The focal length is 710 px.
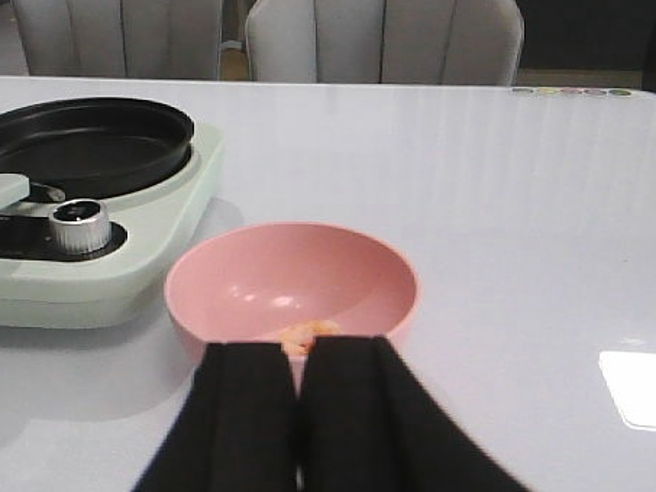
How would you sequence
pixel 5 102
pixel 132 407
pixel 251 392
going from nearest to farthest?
1. pixel 251 392
2. pixel 132 407
3. pixel 5 102

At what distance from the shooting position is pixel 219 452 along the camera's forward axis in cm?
8.6

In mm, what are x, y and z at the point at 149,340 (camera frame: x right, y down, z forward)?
(-106, 56, 422)

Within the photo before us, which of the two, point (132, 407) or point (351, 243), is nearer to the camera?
point (132, 407)

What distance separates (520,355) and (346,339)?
32.9 cm

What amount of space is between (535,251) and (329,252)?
0.180 metres

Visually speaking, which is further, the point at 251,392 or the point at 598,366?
the point at 598,366

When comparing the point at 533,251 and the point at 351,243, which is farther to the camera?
the point at 533,251

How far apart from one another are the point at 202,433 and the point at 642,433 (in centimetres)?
33.6

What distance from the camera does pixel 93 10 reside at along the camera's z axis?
5.487ft

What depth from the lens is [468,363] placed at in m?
0.413

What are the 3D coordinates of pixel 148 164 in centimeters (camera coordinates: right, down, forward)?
(-11.8, -5.4, 46.1)

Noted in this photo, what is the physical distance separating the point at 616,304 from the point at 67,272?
33.5cm

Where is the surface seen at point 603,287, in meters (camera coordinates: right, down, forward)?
(0.180, 0.026, 0.488)

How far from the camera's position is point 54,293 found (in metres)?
0.374

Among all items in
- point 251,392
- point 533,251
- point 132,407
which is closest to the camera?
point 251,392

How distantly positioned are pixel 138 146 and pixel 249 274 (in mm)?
186

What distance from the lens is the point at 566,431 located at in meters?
0.369

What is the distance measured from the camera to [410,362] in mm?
411

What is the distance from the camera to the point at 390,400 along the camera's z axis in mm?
96

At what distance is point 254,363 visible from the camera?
0.105 m

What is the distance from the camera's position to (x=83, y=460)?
13.43 inches

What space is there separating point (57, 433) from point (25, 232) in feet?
0.394
